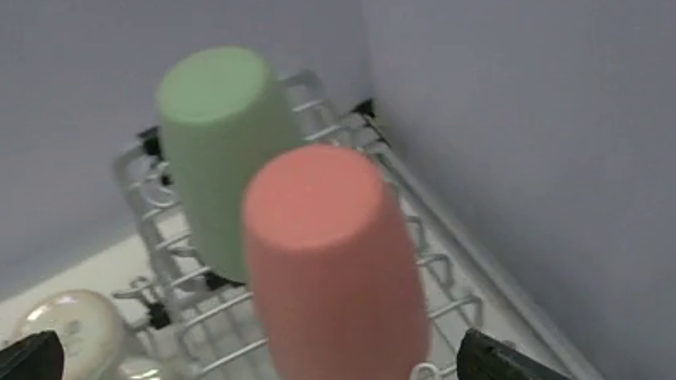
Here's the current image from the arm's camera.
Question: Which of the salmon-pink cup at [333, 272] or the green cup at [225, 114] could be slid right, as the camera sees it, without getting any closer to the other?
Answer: The salmon-pink cup.

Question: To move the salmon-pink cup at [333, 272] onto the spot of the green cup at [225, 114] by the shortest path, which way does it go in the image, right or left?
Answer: Left.

